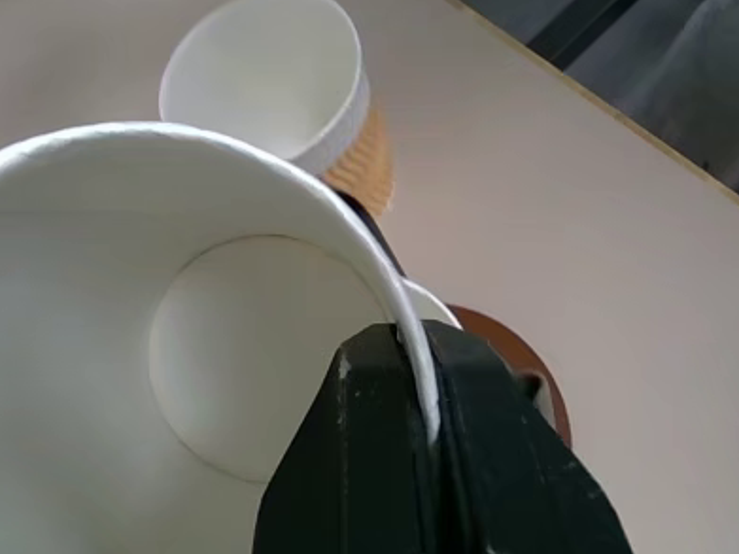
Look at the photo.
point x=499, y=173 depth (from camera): 311mm.
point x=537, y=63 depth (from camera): 325mm.
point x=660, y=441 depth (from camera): 264mm.
